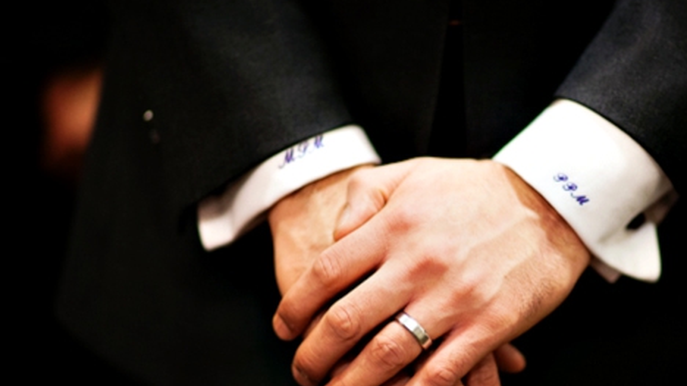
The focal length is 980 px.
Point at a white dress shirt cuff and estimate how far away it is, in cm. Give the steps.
Position in the image: (596, 185)
Endpoints: (539, 116), (659, 275)
Size in the image = sqrt((659 - 539)**2 + (275 - 116)**2) = 199 px
Physical size ~ 10.5 cm
Depth = focal length * physical size / size in the image = 980 * 10.5 / 199 = 51.7 cm
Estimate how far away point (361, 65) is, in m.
0.565
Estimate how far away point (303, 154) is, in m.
0.538
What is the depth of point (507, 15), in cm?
52.8
